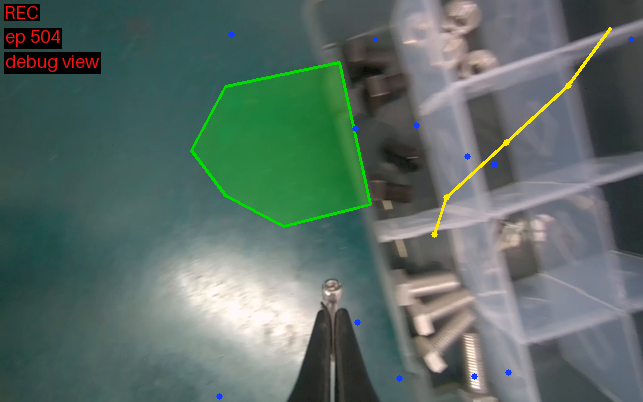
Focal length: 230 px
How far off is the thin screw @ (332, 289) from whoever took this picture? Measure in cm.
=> 9.4 cm
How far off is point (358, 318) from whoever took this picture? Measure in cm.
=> 19.0 cm
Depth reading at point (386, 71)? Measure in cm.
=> 17.6 cm
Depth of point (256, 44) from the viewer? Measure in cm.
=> 18.4 cm
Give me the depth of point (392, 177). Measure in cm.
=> 18.5 cm
